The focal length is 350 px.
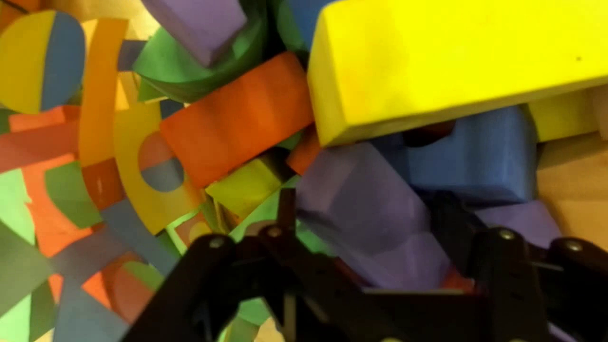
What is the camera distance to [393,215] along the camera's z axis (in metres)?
0.159

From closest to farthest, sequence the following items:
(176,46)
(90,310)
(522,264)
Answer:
(522,264)
(90,310)
(176,46)

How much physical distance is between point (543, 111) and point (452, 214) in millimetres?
59

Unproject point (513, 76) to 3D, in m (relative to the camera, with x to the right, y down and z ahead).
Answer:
(0.061, -0.028, 0.102)

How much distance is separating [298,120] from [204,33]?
0.056m

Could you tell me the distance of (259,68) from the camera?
16.4 centimetres

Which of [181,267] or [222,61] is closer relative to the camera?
[181,267]

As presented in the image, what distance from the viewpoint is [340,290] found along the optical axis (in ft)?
0.280

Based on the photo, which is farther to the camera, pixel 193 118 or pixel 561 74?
pixel 193 118

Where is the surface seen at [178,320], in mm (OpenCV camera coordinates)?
(-29, 35, 81)

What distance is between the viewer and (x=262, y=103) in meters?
0.167

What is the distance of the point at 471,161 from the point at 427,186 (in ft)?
0.072

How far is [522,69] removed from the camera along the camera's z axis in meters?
0.102

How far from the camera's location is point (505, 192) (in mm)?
142

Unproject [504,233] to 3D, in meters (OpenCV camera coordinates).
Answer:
(0.069, 0.022, 0.121)

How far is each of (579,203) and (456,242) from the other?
5.9 cm

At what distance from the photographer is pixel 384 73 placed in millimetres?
104

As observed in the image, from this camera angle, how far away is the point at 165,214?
193 mm

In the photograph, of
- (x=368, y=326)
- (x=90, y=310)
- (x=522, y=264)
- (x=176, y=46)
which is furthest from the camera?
(x=176, y=46)

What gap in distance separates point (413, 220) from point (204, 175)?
10.3 centimetres

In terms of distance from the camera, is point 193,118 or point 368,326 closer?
point 368,326

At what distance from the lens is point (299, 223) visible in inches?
6.50

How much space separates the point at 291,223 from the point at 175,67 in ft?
0.291
